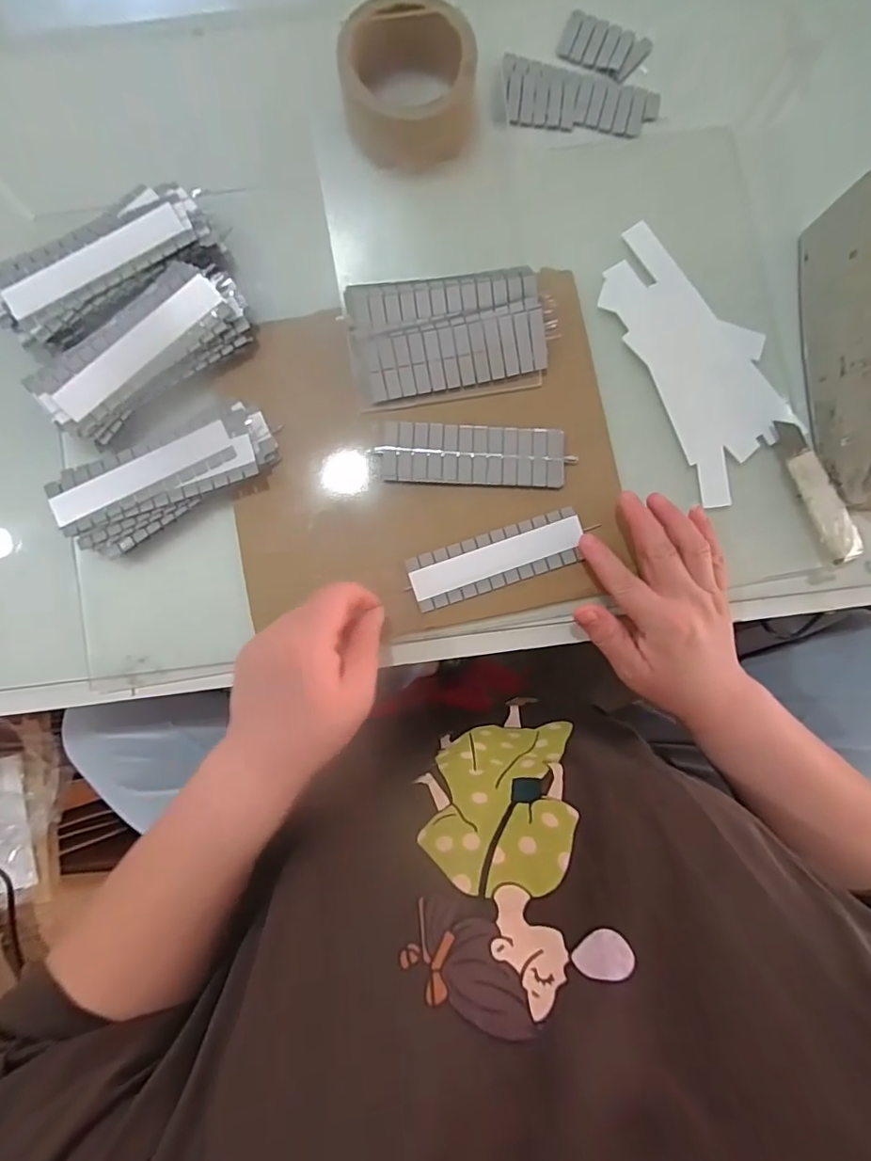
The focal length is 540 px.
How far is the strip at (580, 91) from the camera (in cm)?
42.2
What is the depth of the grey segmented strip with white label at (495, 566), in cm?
38.3
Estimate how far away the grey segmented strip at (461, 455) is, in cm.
38.6
